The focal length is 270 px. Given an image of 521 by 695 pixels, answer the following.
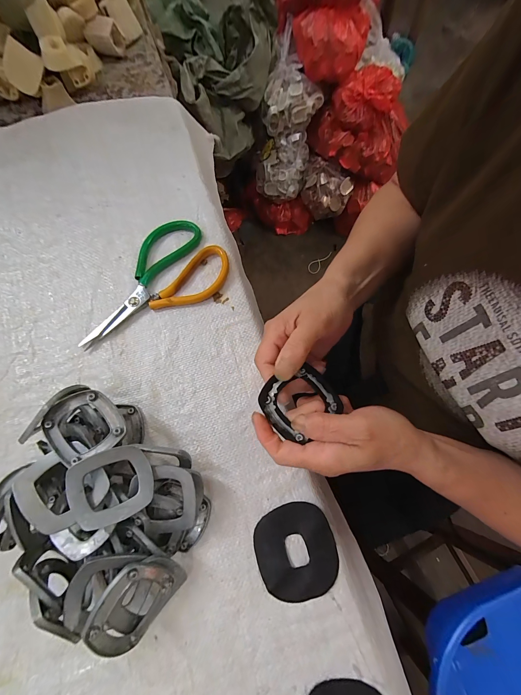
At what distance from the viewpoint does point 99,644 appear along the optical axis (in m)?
0.184

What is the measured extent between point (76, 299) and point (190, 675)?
400mm

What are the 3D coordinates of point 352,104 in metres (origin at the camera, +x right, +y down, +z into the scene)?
(0.289, -0.750, 0.911)

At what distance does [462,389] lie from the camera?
220mm

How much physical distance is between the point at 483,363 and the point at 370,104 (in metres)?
1.065

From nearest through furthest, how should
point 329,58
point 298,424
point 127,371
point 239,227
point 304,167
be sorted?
point 298,424 < point 127,371 < point 329,58 < point 304,167 < point 239,227

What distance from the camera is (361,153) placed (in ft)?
3.354

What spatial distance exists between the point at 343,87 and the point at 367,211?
88.9 cm

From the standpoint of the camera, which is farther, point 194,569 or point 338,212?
point 338,212

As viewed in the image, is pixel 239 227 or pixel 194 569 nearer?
pixel 194 569

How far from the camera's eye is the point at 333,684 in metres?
0.212

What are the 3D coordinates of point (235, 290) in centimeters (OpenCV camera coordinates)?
(-3.0, -6.6, 33.8)

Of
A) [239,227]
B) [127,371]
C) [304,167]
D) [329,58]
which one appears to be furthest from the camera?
[239,227]

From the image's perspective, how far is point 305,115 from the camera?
0.983 meters

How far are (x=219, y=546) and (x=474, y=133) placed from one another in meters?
0.398

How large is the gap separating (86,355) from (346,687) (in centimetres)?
40.6

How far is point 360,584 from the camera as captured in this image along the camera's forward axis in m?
0.247

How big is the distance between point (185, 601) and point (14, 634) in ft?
0.518

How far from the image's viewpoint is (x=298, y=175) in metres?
1.078

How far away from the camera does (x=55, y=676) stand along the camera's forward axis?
21.9 cm

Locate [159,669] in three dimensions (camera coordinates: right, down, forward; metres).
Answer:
(-0.090, 0.290, 0.222)

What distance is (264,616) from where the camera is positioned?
0.756 ft

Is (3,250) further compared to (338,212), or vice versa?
(338,212)
